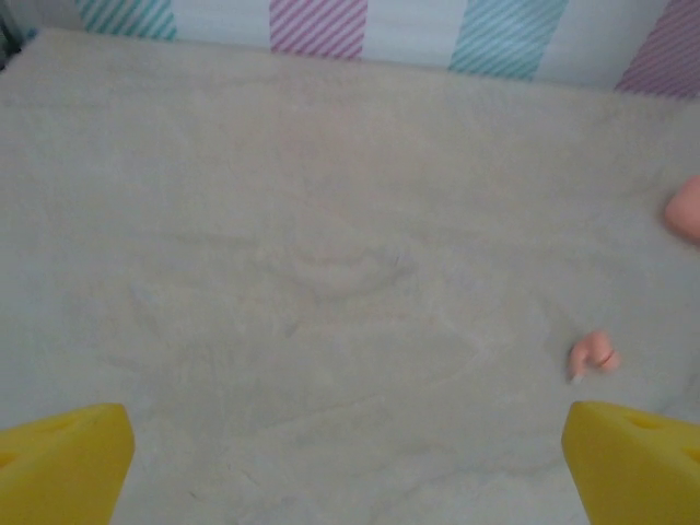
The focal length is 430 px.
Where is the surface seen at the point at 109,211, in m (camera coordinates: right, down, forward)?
(-0.147, -0.033, 0.269)

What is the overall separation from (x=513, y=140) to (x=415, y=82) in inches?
4.15

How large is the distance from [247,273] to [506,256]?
0.164 meters

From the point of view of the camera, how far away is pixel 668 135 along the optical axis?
380mm

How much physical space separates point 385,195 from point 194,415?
0.184 meters

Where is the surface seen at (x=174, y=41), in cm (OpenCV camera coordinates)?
(-16.2, -21.4, 40.8)

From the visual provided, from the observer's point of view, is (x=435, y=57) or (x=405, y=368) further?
(x=435, y=57)

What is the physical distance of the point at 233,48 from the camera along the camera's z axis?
0.396 meters

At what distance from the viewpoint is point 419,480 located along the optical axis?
0.634 ft

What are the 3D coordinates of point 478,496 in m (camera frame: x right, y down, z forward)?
(0.061, 0.104, 0.191)

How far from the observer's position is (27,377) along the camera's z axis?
0.204 meters

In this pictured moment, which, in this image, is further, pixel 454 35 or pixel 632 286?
pixel 454 35

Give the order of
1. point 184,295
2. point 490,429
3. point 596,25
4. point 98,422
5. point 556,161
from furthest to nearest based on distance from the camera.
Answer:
point 596,25, point 556,161, point 184,295, point 490,429, point 98,422

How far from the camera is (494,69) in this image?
1.389 feet

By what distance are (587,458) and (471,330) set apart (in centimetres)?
15.8

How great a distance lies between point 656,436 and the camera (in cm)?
7.3

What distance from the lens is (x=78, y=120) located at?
0.317 m

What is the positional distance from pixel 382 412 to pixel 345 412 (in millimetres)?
18

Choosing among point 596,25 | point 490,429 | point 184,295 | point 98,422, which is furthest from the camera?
point 596,25

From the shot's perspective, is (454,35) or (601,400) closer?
(601,400)

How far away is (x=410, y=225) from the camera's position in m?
0.285

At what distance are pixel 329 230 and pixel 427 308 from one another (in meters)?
0.080

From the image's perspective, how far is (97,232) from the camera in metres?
0.258
